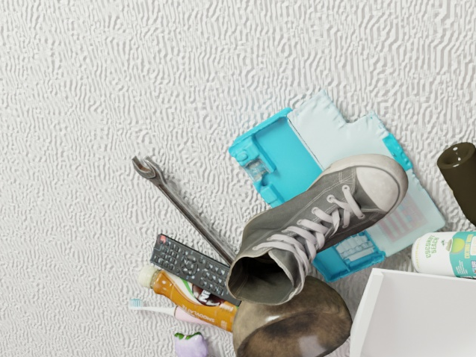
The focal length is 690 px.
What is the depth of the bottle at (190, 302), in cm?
98.6
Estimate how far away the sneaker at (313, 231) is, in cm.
79.1
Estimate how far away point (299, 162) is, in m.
0.814
